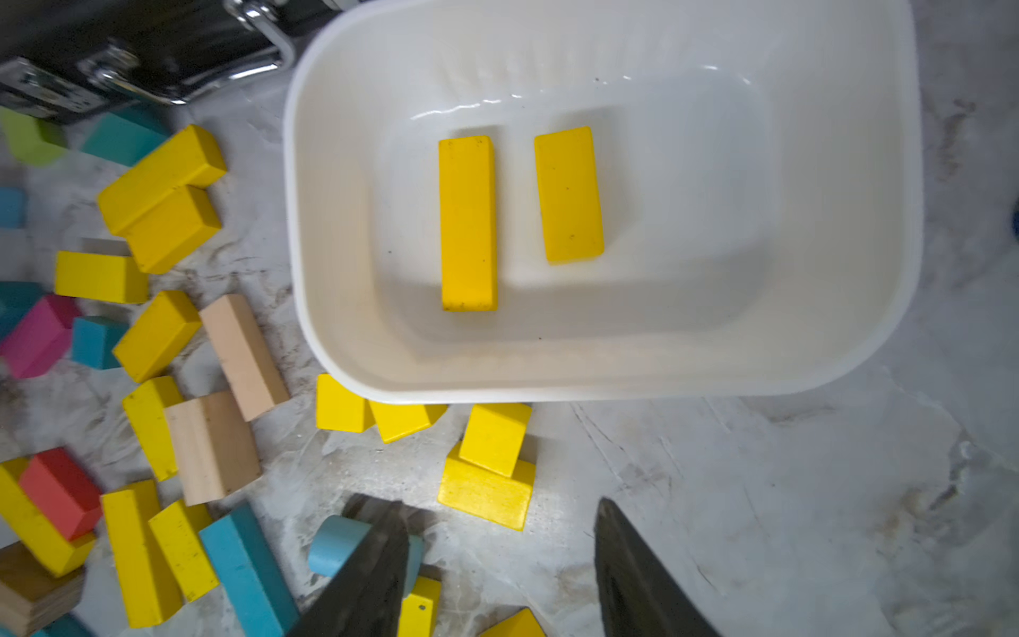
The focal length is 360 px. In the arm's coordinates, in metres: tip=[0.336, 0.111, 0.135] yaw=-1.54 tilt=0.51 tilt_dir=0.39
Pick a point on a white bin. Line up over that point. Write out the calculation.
White bin: at (298, 221)
Where the gripper would land: (542, 411)
Error right in the image ≈ -0.103 m
Error up in the image ≈ 0.091 m
Image right, in the arm's axes = (cos(yaw), sin(yaw)) = (cos(-1.54), sin(-1.54)) = (0.031, -1.000)
Image up, in the arm's axes = (-sin(yaw), cos(yaw)) = (1.000, 0.031)
Move = error right · image right + error up · image up = -0.103 · (0.031, -1.000) + 0.091 · (1.000, 0.031) = (0.088, 0.106) m
Target = tip + move = (0.336, 0.111) + (0.088, 0.106) = (0.424, 0.217) m
Distance to move = √(0.088² + 0.106²) = 0.138 m
Lined up before the move (within 0.02 m)? 0.138 ≥ 0.02, so no
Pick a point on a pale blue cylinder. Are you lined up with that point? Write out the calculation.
Pale blue cylinder: at (336, 543)
Where the gripper would land: (542, 411)
Error right in the image ≈ -0.117 m
Error up in the image ≈ -0.071 m
Image right, in the arm's axes = (cos(yaw), sin(yaw)) = (cos(-1.54), sin(-1.54)) = (0.031, -1.000)
Image up, in the arm's axes = (-sin(yaw), cos(yaw)) = (1.000, 0.031)
Move = error right · image right + error up · image up = -0.117 · (0.031, -1.000) + (-0.071) · (1.000, 0.031) = (-0.075, 0.115) m
Target = tip + move = (0.336, 0.111) + (-0.075, 0.115) = (0.261, 0.226) m
Distance to move = √((-0.075)² + 0.115²) = 0.137 m
Lined up (within 0.02 m)? 0.137 ≥ 0.02, so no
